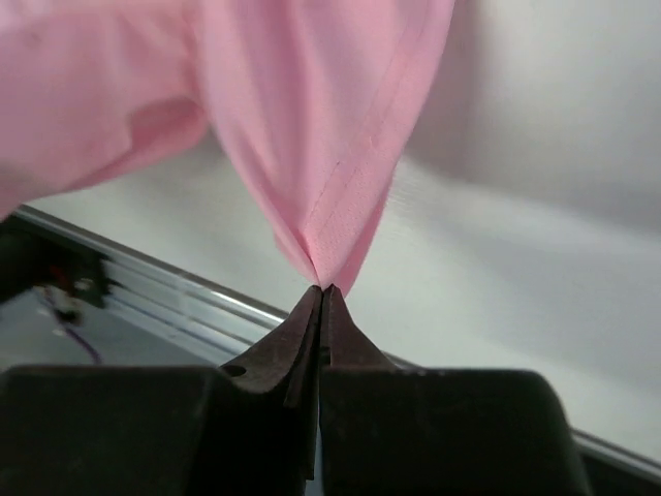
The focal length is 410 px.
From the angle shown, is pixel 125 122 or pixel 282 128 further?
pixel 125 122

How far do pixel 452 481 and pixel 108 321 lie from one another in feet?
1.58

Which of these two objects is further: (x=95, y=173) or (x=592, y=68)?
(x=95, y=173)

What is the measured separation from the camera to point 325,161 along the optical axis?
0.18 metres

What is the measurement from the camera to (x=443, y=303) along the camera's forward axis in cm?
23.4

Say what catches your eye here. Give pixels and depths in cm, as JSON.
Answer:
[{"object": "pink t-shirt", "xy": [321, 124], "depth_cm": 18.0}]

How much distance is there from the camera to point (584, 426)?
234 mm

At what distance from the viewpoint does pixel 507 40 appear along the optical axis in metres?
0.16

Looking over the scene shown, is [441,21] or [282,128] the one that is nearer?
[441,21]

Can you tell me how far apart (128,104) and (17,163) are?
6.0cm

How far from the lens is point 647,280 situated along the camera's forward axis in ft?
0.59

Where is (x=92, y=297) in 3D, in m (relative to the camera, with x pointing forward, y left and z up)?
(0.396, 0.243, -0.050)

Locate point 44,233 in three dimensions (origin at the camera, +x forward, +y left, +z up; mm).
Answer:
(382, 280, 12)

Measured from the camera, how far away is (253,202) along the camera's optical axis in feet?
0.85

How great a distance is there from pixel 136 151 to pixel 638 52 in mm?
234

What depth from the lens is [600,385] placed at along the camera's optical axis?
0.22 m

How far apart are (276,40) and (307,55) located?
1.5 centimetres

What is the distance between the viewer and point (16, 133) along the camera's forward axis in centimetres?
19.3
